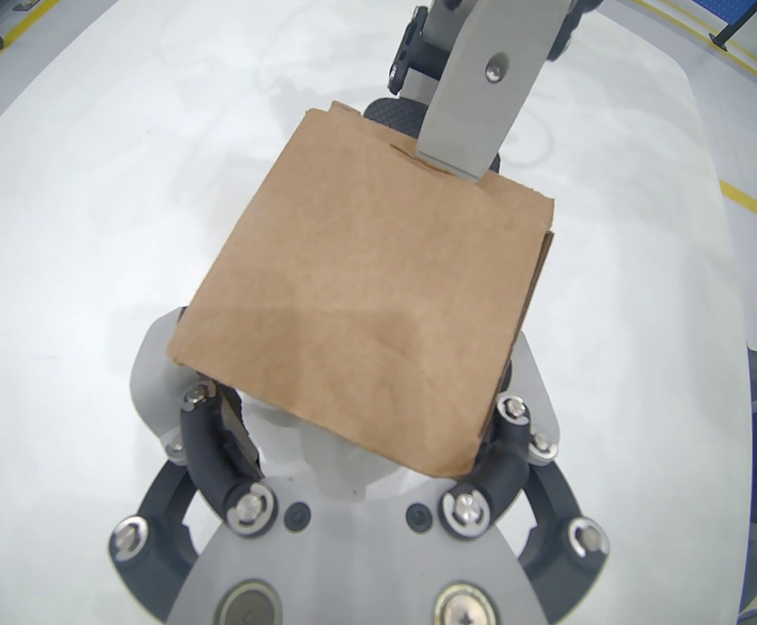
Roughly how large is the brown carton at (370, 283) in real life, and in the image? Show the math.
Physical size ≈ 8.2 cm
Edges: (236, 223), (511, 347)
Apparent size = √((511 - 236)² + (347 - 223)²) = 302 px
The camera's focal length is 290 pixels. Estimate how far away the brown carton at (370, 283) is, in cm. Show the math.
Distance = focal length × physical size / apparent size = 290 × 8.2 / 302 = 7.9 cm
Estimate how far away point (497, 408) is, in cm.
8.1
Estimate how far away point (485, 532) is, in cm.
5.4
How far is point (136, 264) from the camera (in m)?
0.148
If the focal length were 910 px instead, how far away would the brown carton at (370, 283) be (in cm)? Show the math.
Distance = focal length × physical size / apparent size = 910 × 8.2 / 302 = 24.7 cm
